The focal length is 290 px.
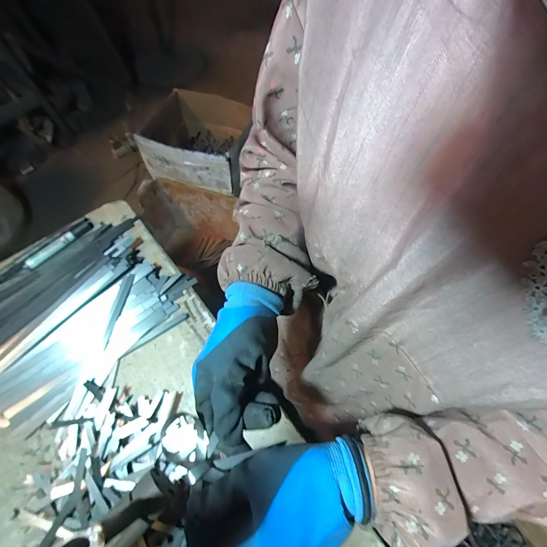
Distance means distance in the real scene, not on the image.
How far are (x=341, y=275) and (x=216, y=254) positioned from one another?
0.956 meters

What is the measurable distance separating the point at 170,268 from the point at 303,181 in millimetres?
336

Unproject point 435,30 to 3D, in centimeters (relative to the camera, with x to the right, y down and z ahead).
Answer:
(8.6, -12.9, 15.5)

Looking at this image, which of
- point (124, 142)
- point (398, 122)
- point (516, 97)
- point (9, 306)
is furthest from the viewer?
point (124, 142)

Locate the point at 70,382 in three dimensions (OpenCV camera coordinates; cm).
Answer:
(-31.2, 16.7, 44.5)

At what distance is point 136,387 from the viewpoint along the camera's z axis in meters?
0.450

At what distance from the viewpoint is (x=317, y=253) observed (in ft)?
1.029

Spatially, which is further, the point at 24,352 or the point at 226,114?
the point at 226,114

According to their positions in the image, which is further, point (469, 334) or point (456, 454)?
point (456, 454)

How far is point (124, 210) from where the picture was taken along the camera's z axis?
1.862 feet

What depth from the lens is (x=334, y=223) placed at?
255 mm

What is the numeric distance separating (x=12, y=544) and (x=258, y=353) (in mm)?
436

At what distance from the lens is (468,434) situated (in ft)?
0.738

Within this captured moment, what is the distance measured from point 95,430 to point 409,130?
49.8 centimetres

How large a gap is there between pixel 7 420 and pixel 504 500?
59.2cm

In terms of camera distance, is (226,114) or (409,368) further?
(226,114)

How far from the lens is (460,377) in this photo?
20.7 cm

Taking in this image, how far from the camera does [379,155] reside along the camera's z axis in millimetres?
201

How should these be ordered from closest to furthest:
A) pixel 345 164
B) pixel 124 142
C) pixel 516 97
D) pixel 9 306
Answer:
pixel 516 97 < pixel 345 164 < pixel 9 306 < pixel 124 142

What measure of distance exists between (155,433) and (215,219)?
2.796 feet

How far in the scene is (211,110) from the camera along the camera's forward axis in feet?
3.519

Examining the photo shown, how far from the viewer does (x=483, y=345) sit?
191 mm

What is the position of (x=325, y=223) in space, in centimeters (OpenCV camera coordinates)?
(4.7, -4.6, 26.5)
